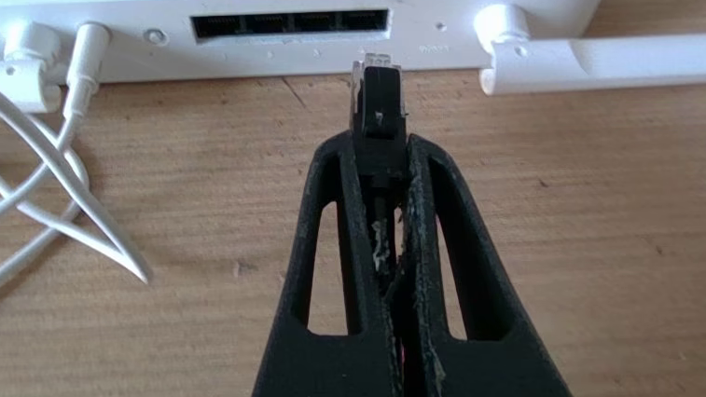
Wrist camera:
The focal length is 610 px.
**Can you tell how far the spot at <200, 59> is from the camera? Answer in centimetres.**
The camera is 17.0cm from the spot at <200, 59>.

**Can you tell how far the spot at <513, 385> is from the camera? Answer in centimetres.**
The camera is 7.6cm from the spot at <513, 385>.

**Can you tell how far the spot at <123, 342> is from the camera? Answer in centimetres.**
The camera is 13.9cm from the spot at <123, 342>.

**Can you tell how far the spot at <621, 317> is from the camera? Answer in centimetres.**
The camera is 14.7cm from the spot at <621, 317>.

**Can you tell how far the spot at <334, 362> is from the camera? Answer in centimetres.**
The camera is 7.9cm from the spot at <334, 362>.

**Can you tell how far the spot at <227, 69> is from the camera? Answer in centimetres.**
The camera is 17.5cm from the spot at <227, 69>.

